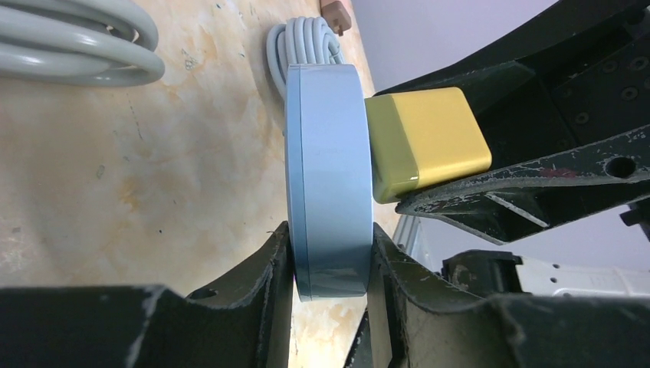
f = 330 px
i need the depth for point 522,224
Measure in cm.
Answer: 16.3 centimetres
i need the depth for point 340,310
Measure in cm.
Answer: 30.8 centimetres
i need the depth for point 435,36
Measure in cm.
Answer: 61.0 centimetres
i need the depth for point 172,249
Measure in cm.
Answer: 15.8 centimetres
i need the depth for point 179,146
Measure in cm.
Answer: 17.4 centimetres
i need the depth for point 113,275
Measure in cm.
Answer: 13.1 centimetres
